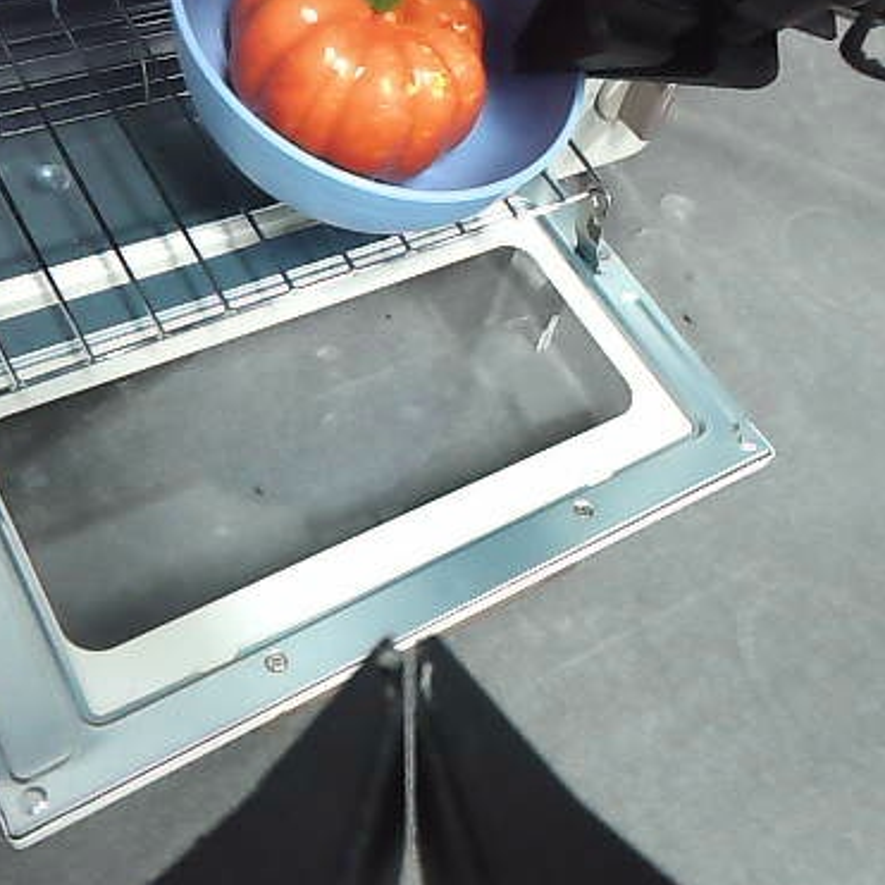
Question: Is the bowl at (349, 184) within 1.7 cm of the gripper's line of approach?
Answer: nope

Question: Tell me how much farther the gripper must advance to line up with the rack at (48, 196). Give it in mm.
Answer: about 316 mm

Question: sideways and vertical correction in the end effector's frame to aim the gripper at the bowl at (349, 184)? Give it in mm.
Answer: 19 mm left; 23 mm up

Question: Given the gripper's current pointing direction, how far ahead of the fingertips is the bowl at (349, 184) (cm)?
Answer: about 20.9 cm

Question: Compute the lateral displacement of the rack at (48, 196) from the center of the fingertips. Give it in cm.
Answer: 14.1 cm left

